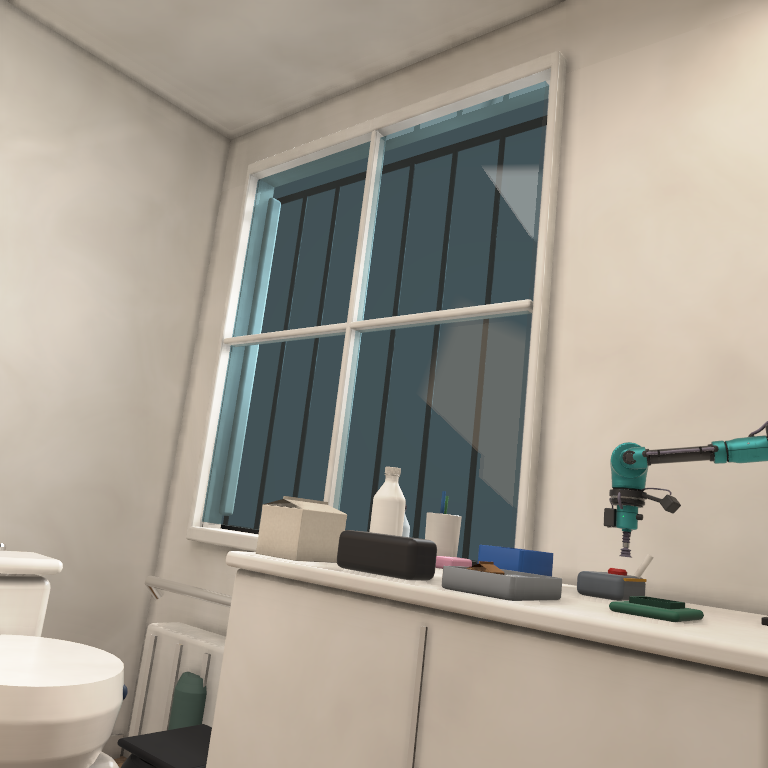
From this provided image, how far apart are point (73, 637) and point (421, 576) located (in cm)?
177.3

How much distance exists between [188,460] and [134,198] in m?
1.031

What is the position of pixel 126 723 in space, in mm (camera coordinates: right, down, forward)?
(-950, 1253, 2549)

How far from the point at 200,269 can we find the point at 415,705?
2.220 metres

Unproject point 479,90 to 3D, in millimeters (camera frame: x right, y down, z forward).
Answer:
(291, -893, 2102)

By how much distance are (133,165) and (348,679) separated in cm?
220.7

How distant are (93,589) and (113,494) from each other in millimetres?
339

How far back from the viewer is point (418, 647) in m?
1.077

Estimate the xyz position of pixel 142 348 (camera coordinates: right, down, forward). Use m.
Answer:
(-0.929, -0.137, 2.657)

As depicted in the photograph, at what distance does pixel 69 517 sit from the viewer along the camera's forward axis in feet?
7.922

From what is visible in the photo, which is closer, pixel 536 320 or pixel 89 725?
pixel 89 725

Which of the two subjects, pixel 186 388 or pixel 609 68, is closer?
pixel 609 68

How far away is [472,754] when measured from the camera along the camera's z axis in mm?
982

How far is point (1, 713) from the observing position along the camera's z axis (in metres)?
1.253

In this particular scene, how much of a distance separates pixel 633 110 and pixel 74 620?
2399mm

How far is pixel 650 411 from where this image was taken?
1605 mm

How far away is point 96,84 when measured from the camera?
8.376 ft

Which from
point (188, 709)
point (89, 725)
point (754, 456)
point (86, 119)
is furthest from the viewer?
point (86, 119)

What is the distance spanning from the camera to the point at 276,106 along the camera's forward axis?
273.8 cm

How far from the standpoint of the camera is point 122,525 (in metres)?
2.566

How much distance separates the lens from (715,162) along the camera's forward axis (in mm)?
1641

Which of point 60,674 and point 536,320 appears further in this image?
point 536,320

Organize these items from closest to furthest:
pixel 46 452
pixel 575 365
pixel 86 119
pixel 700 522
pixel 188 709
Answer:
1. pixel 700 522
2. pixel 575 365
3. pixel 188 709
4. pixel 46 452
5. pixel 86 119
